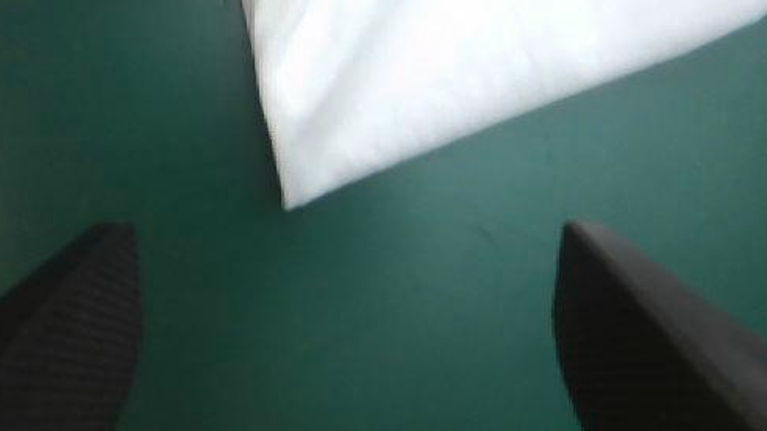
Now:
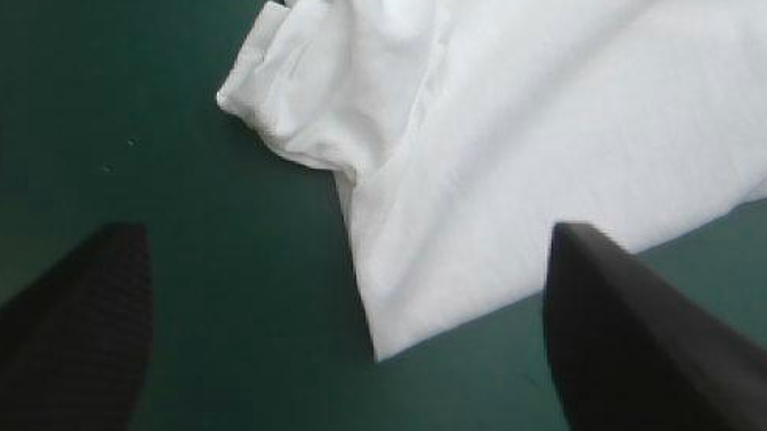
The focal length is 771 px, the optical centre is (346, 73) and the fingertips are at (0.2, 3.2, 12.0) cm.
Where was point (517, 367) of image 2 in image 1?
[469, 217]
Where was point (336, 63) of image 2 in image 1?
out of view
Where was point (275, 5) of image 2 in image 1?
out of view
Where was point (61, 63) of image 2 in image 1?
out of view
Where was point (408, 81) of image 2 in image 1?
out of view
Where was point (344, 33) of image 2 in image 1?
out of view
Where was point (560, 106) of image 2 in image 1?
out of view
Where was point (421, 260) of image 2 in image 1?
[351, 72]
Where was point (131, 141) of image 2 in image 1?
out of view
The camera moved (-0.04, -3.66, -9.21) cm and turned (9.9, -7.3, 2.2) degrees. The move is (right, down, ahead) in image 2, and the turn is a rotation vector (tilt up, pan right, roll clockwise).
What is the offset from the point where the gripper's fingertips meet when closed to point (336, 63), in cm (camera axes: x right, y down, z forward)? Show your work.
In image 1: out of view, so can't triangulate
Estimated depth ≈ 28.6 cm
Right of the camera = (x − centre x) × depth / focal length = (336 − 346) × 28.6 / 771 = -0.4 cm
Down from the camera = (y − centre y) × depth / focal length = (63 − 73) × 28.6 / 771 = -0.4 cm
From the fingertips = (right, down, depth) − fingertips = (-0.4, -0.4, 28.6) − (0.2, 3.2, 12.0) = (-0.6, -3.6, 16.6) cm
Between the fingers? no
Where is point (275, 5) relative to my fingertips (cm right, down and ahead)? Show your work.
In image 1: out of view, so can't triangulate
Estimated depth ≈ 30.0 cm
Right of the camera = (x − centre x) × depth / focal length = (275 − 346) × 30.0 / 771 = -2.8 cm
Down from the camera = (y − centre y) × depth / focal length = (5 − 73) × 30.0 / 771 = -2.6 cm
From the fingertips = (right, down, depth) − fingertips = (-2.8, -2.6, 30.0) − (0.2, 3.2, 12.0) = (-3.0, -5.8, 18.0) cm
Between the fingers? no
